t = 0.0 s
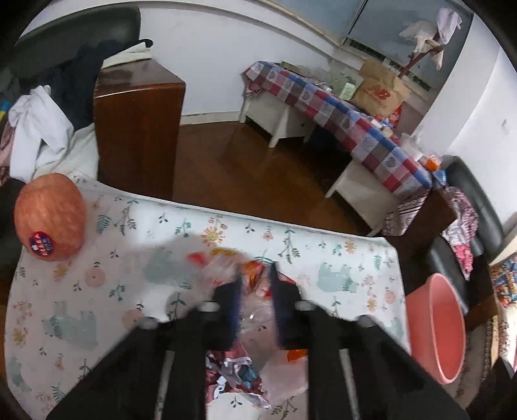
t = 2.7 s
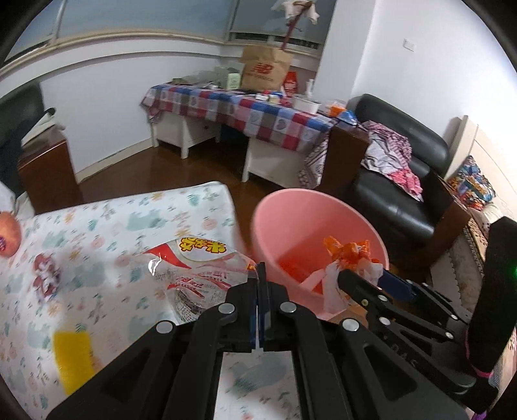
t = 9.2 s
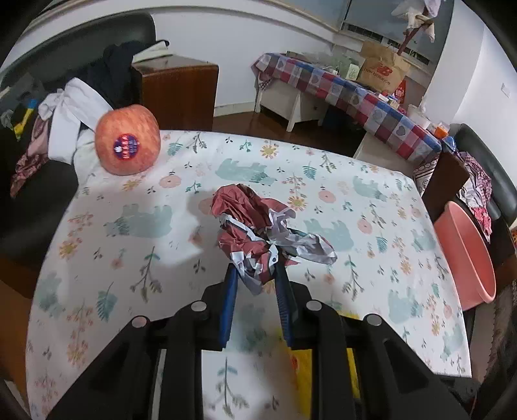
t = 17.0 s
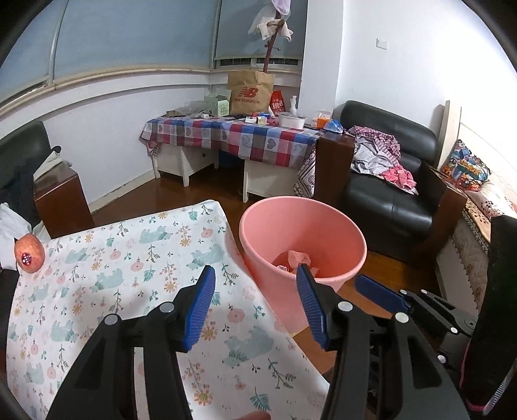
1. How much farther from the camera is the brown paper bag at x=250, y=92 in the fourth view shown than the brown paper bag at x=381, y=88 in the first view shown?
0.354 meters
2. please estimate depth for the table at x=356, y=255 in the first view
0.242 meters
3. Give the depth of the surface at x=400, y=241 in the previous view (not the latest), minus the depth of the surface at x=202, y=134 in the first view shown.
-0.979 meters
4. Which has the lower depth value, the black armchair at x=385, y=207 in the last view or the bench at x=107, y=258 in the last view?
the bench
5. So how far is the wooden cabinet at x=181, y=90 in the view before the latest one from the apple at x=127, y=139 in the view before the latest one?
0.288 meters
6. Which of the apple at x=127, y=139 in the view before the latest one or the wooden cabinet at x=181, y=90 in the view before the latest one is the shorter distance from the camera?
the apple
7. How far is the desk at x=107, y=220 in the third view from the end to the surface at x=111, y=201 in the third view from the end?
0.034 meters
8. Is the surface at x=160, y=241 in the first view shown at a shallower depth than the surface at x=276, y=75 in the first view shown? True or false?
true
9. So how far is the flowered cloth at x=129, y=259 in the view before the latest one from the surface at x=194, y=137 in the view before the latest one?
0.165 meters
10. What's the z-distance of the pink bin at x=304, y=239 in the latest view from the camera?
0.458 meters
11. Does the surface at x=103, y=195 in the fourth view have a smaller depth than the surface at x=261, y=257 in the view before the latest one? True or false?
false
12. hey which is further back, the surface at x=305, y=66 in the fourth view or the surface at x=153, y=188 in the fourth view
the surface at x=153, y=188 in the fourth view
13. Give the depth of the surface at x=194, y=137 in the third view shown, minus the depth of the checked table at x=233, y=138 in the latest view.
-0.855 meters
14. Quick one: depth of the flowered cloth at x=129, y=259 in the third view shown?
0.136 meters
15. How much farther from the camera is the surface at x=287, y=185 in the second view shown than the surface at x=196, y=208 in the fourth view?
0.763 meters
